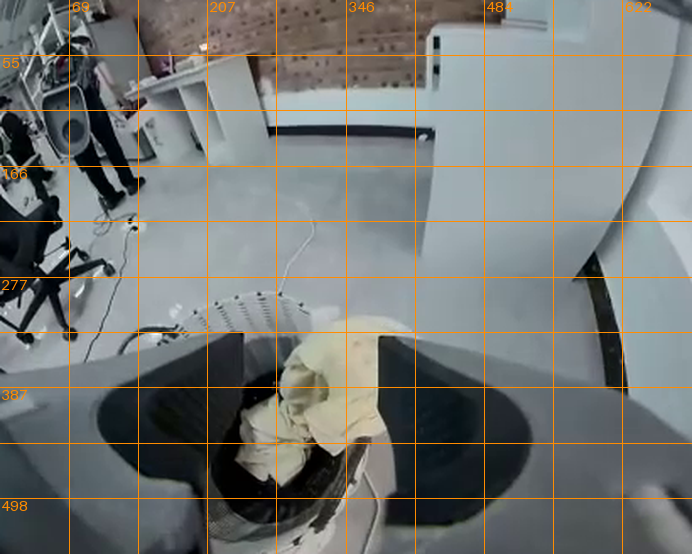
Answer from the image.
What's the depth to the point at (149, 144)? Approximately 186.0 cm.
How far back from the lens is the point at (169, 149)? 176.6 cm.
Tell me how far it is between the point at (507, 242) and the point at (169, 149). Roughly 253.1 cm in a straight line.
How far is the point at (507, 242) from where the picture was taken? I'd say 78.5 cm.
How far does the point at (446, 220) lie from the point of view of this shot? 80.5 cm.
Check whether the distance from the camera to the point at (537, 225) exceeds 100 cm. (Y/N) N
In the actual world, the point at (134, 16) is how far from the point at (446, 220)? Looks like 316.2 cm.
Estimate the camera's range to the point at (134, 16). Estimated at 108.1 cm.
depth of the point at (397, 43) The point at (397, 43) sits about 112.6 cm away.
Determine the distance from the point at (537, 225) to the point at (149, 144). About 301.1 cm, straight-line.
